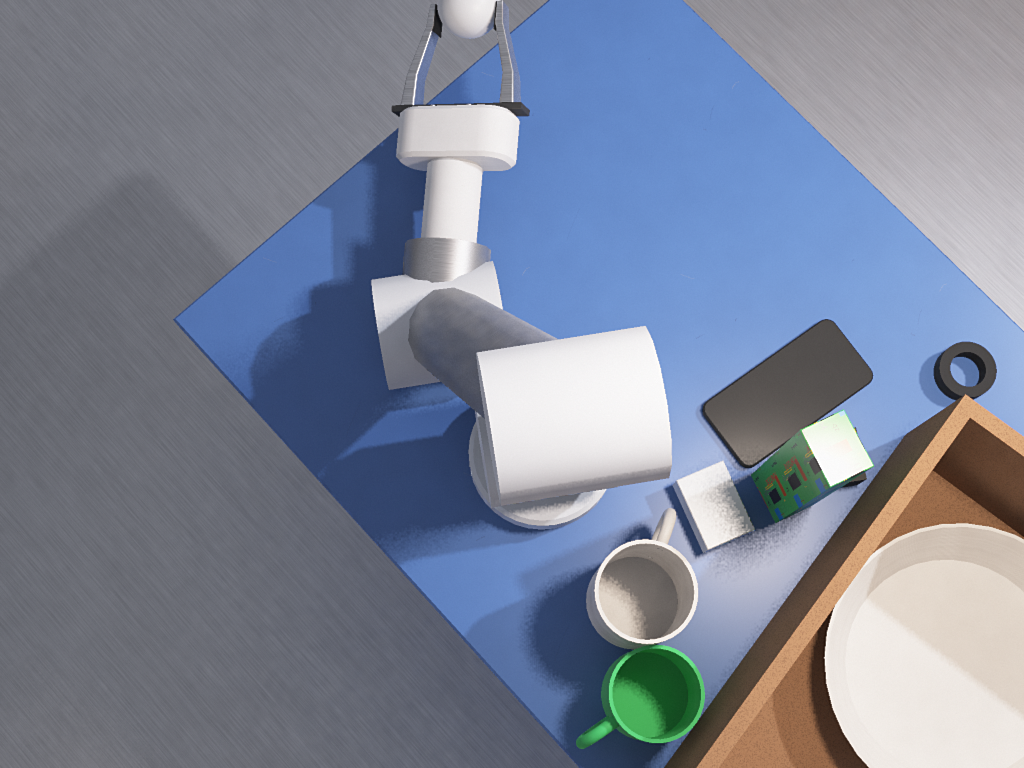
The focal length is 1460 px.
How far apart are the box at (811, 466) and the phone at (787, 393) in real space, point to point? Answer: ~0.7 feet.
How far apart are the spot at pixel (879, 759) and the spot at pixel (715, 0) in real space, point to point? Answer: ~4.3 feet.
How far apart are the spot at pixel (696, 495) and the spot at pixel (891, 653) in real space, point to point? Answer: ~0.7 feet.
